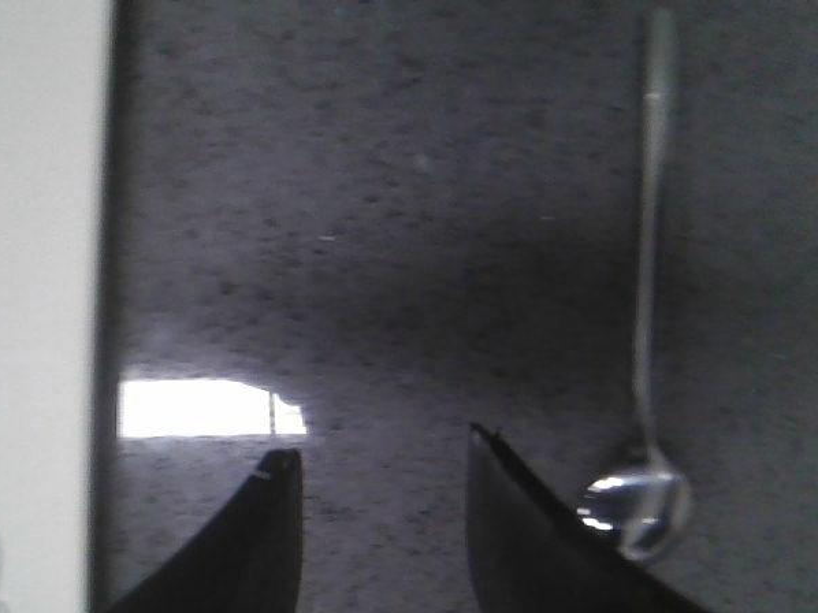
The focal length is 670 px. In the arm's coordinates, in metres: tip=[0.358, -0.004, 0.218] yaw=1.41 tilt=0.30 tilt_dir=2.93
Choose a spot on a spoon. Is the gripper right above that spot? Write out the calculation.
Spoon: pixel (636, 505)
Where the gripper would land: (384, 392)
Offset right in the image ≈ 0.084 m
Offset up in the image ≈ -0.041 m
Image right, in the arm's axes = (cos(yaw), sin(yaw)) = (cos(1.41), sin(1.41)) = (0.160, 0.987)
Image up, in the arm's axes = (-sin(yaw), cos(yaw)) = (-0.987, 0.160)
Move = offset right * image right + offset up * image up = 0.084 * (0.160, 0.987) + (-0.041) * (-0.987, 0.160) = (0.054, 0.076) m
Goal = tip + move = (0.358, -0.004) + (0.054, 0.076) = (0.412, 0.072) m
Distance to move = sqrt(0.054^2 + 0.076^2) = 0.093 m
Lined up (within 0.02 m)? 0.093 >= 0.02, so no
